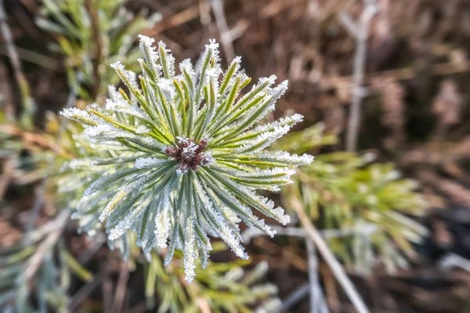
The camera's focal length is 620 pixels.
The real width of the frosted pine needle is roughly 7.5 centimeters.
